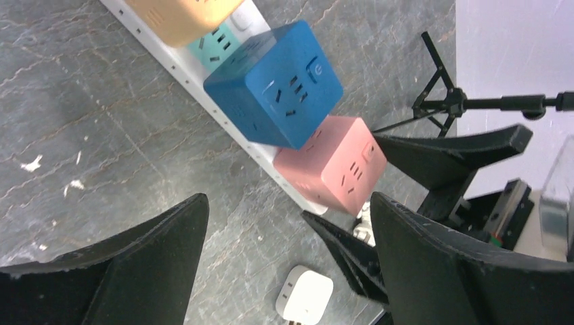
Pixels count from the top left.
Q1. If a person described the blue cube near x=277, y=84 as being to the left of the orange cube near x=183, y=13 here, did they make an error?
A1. Yes

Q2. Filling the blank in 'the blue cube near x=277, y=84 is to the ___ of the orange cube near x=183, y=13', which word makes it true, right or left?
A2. Right

